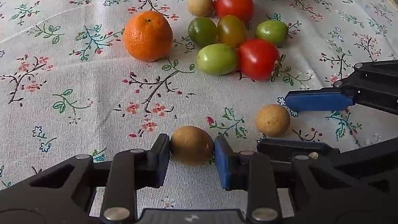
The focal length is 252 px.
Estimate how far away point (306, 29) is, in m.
0.267
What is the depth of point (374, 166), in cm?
10.1
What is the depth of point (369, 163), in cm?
10.2
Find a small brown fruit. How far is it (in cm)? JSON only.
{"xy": [192, 145], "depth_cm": 14.6}
